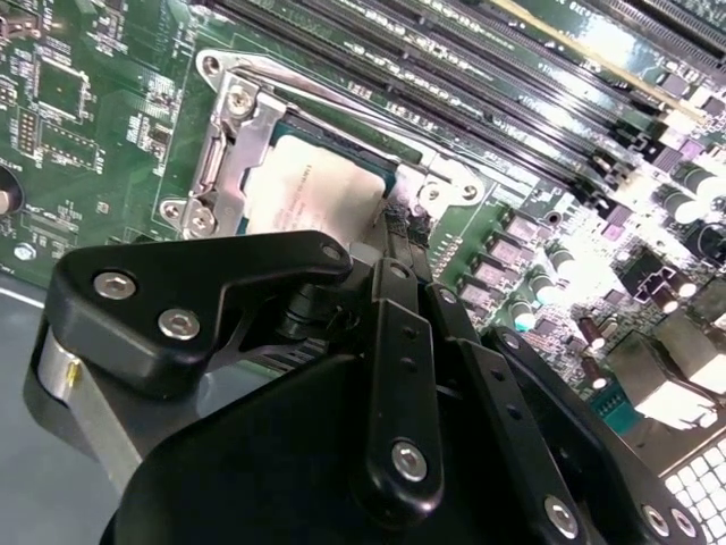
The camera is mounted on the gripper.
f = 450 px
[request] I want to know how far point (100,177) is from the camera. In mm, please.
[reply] It's 164 millimeters away.
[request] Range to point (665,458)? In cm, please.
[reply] It's roughly 17.3 centimeters from the lens.
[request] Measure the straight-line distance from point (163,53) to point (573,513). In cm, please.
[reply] Just about 15.9 centimeters.
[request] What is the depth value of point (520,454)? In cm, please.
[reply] I'd estimate 7.3 centimeters.
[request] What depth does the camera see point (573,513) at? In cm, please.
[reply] Looks like 6.6 centimeters.
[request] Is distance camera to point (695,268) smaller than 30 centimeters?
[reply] Yes
